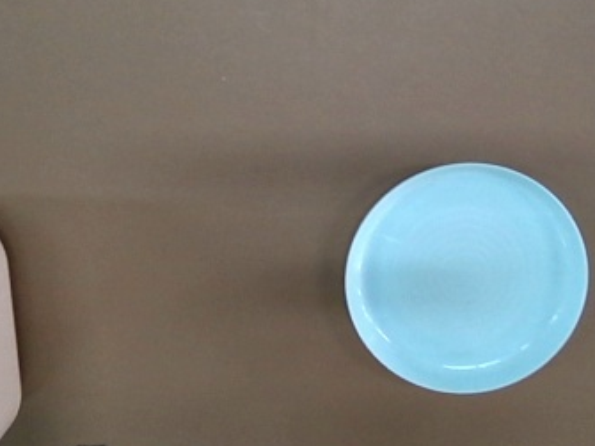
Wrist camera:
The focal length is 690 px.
- Quick check: width of the blue plate at (468, 260)? Tell me briefly.
- The real width of the blue plate at (468, 260) is roughly 18.6 cm.
- From this vantage point, how far off is the blue plate at (468, 260)? Tell me briefly.
- Along the camera's viewing axis, the blue plate at (468, 260) is 54.1 cm out.
